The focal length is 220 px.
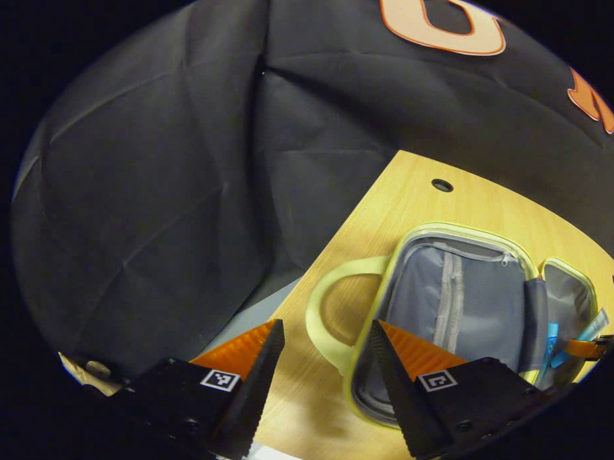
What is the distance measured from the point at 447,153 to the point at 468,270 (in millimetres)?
413

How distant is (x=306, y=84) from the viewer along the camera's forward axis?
1.564ft

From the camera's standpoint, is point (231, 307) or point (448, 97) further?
point (231, 307)

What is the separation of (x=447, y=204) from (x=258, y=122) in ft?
1.869

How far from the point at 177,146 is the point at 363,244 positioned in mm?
474

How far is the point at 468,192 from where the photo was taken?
0.422m

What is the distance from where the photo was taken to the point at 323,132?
0.579 meters

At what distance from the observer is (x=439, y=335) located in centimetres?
18.1

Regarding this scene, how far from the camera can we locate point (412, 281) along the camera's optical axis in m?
0.239

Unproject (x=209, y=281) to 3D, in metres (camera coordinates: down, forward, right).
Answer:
(0.199, 0.671, -0.343)

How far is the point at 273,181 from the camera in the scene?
0.710 meters

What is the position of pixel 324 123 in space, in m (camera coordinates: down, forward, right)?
(-0.359, 0.558, 0.044)

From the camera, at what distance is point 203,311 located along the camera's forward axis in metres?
0.691

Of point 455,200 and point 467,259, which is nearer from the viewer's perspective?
point 467,259

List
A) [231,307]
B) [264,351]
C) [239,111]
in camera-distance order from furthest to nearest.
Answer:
[231,307], [239,111], [264,351]

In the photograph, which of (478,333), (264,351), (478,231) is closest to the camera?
(264,351)

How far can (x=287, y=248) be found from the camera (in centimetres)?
93.0

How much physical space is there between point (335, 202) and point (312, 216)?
0.372 feet

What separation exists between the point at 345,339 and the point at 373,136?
584mm

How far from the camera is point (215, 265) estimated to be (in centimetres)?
66.7

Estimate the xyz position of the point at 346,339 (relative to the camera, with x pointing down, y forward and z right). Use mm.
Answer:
(136, 203, 40)

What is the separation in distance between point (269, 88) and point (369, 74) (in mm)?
290

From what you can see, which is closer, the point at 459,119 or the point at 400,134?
the point at 459,119
